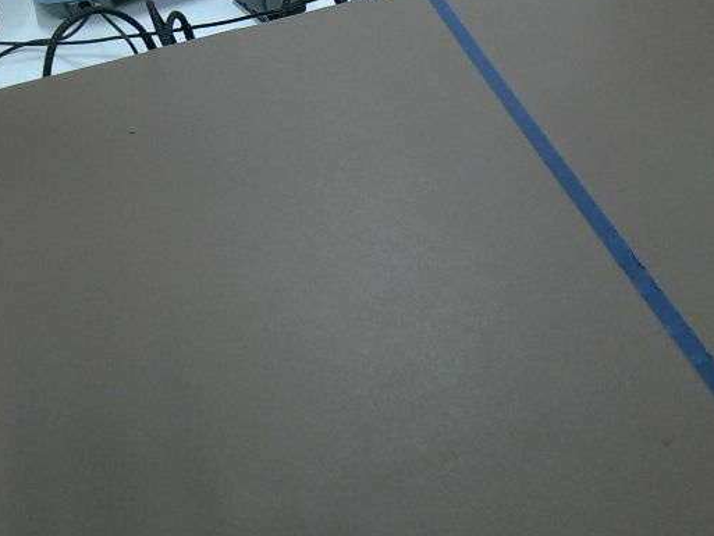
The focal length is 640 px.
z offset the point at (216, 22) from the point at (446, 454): 376 mm.
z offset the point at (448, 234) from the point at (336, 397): 48 mm.
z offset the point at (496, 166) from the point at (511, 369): 73 mm.
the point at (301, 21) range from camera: 441 mm.
